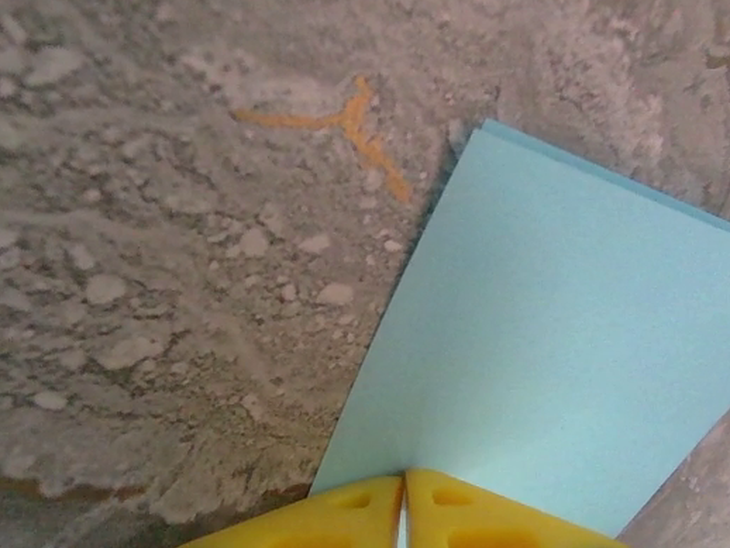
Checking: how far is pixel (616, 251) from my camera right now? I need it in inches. 3.1 inches.
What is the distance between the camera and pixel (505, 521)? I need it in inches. 2.7 inches.
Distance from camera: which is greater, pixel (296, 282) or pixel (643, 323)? Pixel (643, 323).
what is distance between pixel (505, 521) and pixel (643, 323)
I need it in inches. 1.6 inches.
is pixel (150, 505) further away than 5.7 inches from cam No.
